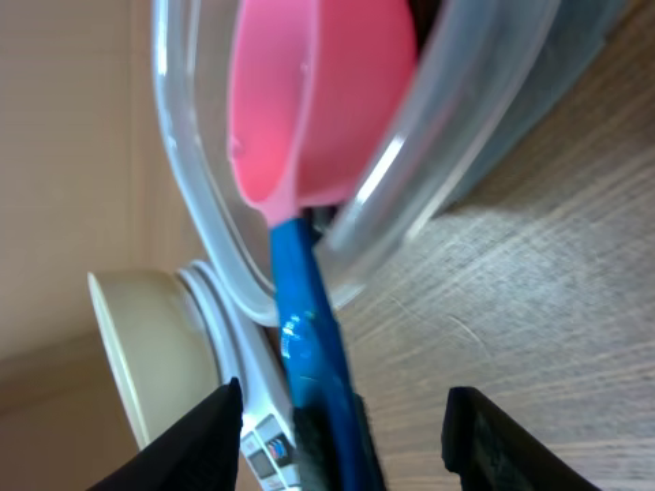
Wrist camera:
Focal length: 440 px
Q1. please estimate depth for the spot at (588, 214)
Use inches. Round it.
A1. 5 inches

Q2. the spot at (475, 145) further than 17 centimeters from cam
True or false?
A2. false

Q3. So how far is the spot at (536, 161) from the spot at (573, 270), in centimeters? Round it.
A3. 3 centimeters

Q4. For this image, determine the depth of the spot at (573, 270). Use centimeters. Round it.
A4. 13 centimeters

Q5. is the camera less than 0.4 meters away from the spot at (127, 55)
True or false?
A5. false

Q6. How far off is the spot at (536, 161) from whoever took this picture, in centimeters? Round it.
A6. 13 centimeters

